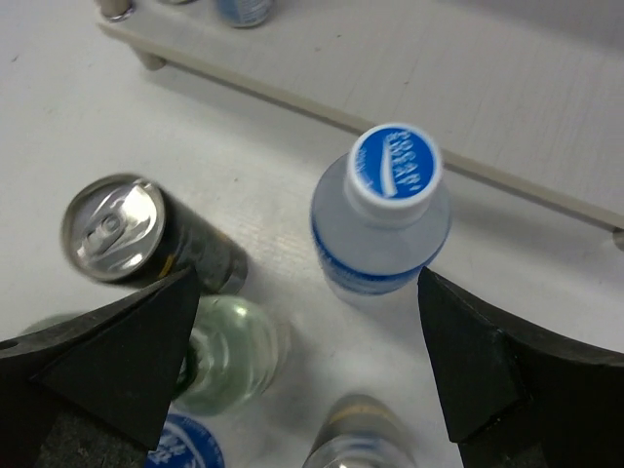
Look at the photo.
**Question:** What distance is the blue-cap bottle at (383, 210) from the camera at? Measure in inches. Round it. Tell me briefly.
**Answer:** Maybe 5 inches.

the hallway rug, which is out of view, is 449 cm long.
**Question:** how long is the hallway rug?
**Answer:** 449 cm

**Question:** distance from the surface at (74, 56) to the blue-cap bottle at (383, 210)? Measure in inches. Round it. Tell me briefly.
**Answer:** About 17 inches apart.

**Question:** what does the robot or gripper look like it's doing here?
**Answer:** it looks like it's reaching in to grab one of the drinks.

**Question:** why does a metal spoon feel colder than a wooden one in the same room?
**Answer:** metal conducts heat away from your hand faster than wood does.

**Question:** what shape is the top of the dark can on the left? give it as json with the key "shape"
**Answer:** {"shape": "round"}

**Question:** How far away from the viewer does the surface at (442, 216) sit? Measure in inches. Round it. Tell me briefly.
**Answer:** Around 6 inches.

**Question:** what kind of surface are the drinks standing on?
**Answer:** they're standing on a plain, whitish flat surface.

**Question:** At what distance from the camera does the surface at (74, 56) appear? Measure in inches. Round it. Tell me briefly.
**Answer:** Approximately 15 inches.

